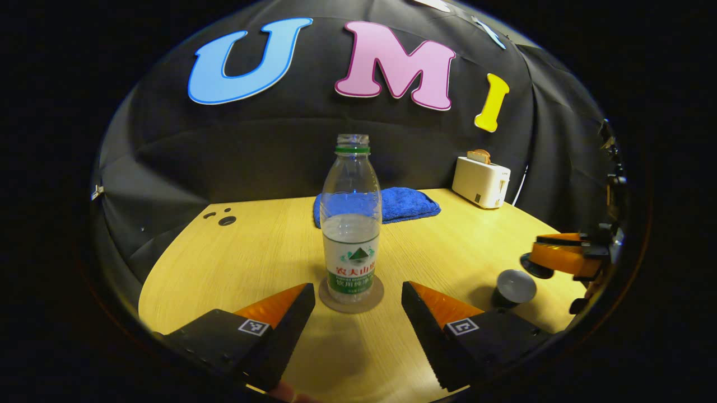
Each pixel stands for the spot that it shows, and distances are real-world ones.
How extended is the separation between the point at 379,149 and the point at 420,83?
25.2 centimetres

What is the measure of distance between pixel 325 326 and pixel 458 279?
0.740ft

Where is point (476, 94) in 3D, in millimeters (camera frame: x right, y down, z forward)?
(392, -431, 406)

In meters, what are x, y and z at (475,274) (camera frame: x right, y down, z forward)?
(0.206, 0.144, 0.259)

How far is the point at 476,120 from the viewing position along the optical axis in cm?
47.8

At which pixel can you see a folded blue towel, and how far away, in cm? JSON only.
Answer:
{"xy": [391, 204], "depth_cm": 46.0}

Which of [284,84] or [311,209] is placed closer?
[284,84]

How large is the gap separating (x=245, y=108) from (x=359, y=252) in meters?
0.433

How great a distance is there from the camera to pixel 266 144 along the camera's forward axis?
1.252ft

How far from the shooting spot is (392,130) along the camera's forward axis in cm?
44.6

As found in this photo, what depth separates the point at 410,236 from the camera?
379 mm

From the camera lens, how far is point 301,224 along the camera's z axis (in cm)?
39.4

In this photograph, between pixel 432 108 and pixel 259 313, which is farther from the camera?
pixel 432 108

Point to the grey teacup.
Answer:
(512,287)

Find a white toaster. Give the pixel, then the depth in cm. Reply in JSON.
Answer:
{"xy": [480, 182], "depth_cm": 47.9}

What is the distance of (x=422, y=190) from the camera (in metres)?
0.611

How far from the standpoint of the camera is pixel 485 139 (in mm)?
541

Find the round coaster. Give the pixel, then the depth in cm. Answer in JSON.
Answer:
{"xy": [352, 307], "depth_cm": 20.2}

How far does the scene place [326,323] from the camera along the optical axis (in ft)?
0.577

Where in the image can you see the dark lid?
(534,265)

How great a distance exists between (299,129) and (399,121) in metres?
0.259

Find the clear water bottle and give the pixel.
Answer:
(352, 224)

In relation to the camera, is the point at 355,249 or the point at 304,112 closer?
the point at 355,249
